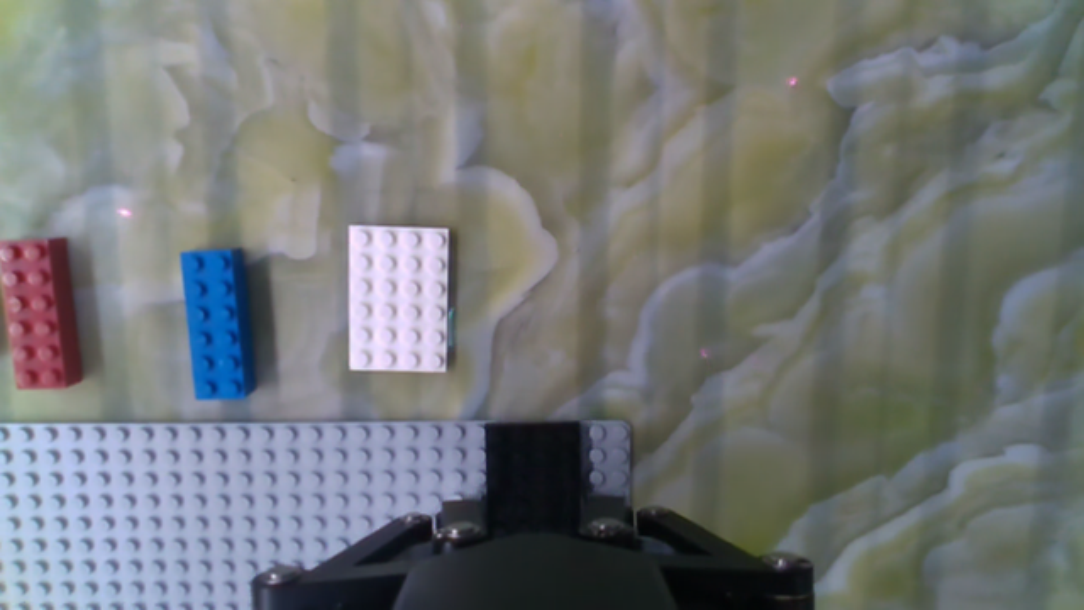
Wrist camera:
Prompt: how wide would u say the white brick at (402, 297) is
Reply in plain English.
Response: I'd put it at 3.3 centimetres.

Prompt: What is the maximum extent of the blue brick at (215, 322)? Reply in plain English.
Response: close to 4.8 centimetres

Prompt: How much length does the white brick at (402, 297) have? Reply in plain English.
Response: About 4.7 centimetres, I think.

